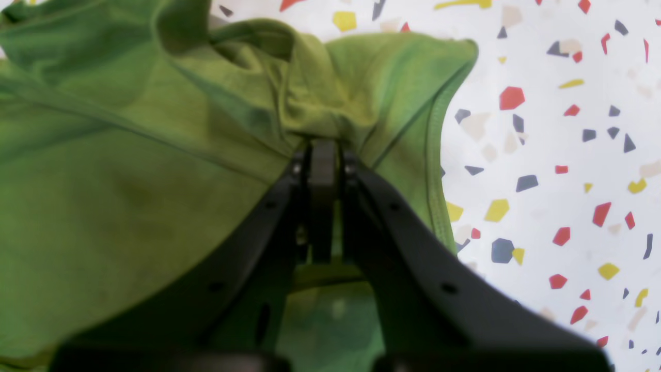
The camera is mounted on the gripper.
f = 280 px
Estimate depth: the surface at (x=536, y=70). (Unit: cm)
14.7cm.
how far is the surface at (x=2, y=84) from the table near (x=567, y=154) in real life
(Unit: cm)
27.8cm.
What depth does the camera see the surface at (x=509, y=162) at in cm?
15.2cm.
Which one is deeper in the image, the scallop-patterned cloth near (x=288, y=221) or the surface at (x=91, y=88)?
I don't see the scallop-patterned cloth anywhere in the frame.
